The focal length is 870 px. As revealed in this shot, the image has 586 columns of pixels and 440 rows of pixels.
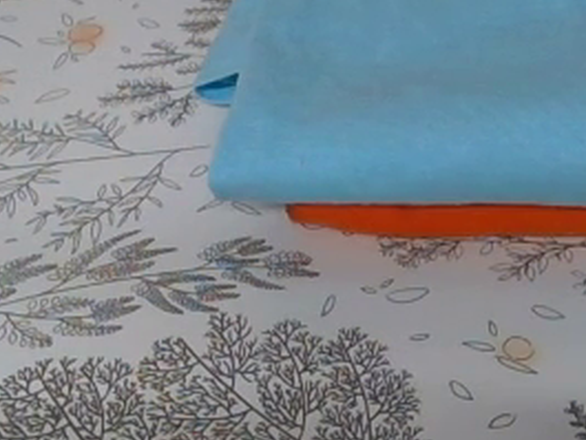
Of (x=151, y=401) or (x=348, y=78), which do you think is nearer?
(x=151, y=401)

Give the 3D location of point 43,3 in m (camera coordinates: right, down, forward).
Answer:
(-0.100, -0.087, 0.348)

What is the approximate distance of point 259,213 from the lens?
254 millimetres

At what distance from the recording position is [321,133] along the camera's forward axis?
21.9 cm

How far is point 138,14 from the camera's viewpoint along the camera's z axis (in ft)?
1.10

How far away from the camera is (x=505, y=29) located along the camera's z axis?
0.24 m

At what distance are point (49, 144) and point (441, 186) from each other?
0.14m

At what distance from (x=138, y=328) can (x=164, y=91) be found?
0.10 meters

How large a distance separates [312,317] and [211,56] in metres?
0.10

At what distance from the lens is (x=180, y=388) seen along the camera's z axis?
21.3cm

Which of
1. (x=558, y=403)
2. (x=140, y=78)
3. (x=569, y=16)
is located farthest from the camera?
(x=140, y=78)

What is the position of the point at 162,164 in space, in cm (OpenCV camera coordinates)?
(-4.1, -1.7, 27.3)

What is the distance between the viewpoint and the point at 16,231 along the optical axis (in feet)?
0.84

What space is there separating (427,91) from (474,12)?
0.04 meters

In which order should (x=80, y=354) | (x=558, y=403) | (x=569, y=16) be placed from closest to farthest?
(x=558, y=403) → (x=80, y=354) → (x=569, y=16)

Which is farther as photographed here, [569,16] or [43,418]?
[569,16]

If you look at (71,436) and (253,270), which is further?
(253,270)

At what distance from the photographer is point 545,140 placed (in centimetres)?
20.8

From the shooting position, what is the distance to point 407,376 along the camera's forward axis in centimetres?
21.1

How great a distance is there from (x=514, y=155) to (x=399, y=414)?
0.07 metres

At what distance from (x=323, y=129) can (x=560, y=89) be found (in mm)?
60

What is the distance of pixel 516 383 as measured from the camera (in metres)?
0.21

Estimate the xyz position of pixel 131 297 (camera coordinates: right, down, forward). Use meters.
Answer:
(-0.044, 0.021, 0.235)
